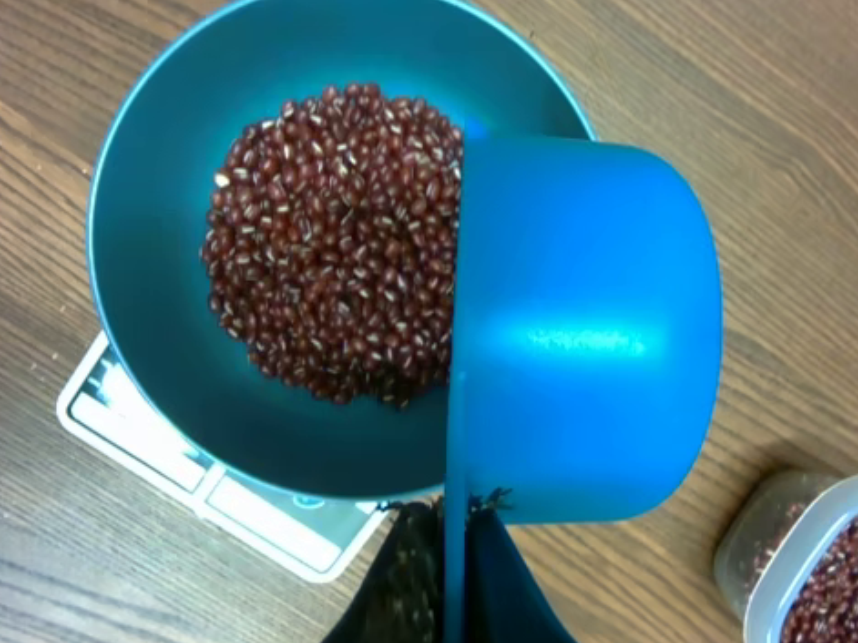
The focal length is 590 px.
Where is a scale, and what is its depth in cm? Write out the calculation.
Location: (305, 530)
Endpoints: (71, 376), (356, 551)
Size in pixels = sqrt((356 - 71)^2 + (551 - 376)^2) = 334 px
Real size ≈ 15.1 cm
Depth = focal length * real size / size in pixels = 590 * 15.1 / 334 = 26.7 cm
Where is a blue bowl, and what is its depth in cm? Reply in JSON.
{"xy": [283, 44], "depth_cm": 20.1}
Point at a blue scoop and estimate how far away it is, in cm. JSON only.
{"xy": [587, 323], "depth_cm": 9.7}
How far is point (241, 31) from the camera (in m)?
0.185
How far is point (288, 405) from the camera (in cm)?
23.5
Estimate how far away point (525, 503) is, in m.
0.104
